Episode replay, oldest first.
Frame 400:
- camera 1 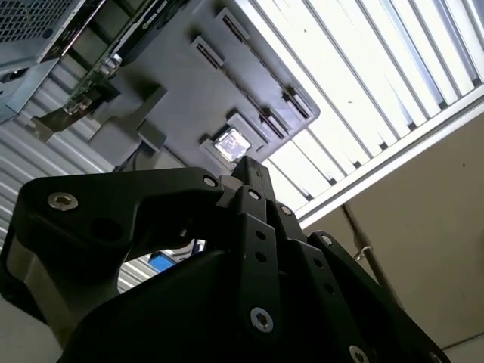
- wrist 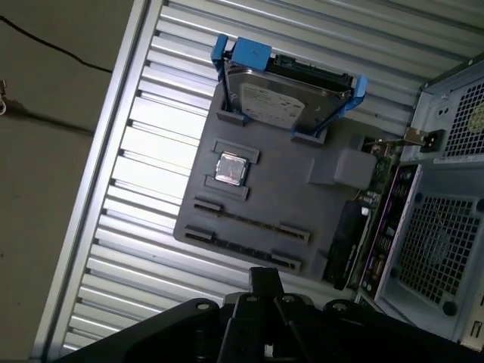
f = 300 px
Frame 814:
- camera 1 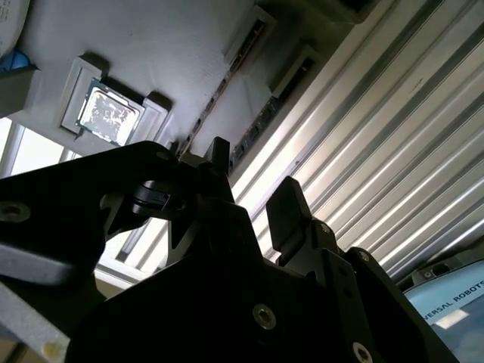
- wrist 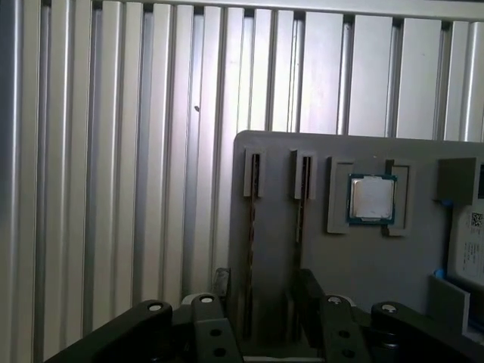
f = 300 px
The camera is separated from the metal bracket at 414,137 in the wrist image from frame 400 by 10 inches.
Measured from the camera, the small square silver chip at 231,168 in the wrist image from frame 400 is 14 inches away.
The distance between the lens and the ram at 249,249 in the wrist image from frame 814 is 9 inches.
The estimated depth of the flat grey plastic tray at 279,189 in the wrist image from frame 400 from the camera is 15 inches.
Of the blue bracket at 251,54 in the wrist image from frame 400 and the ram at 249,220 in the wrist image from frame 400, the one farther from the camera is the ram.
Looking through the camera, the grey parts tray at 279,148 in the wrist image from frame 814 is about 9 inches away.
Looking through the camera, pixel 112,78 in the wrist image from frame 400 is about 15 inches away.
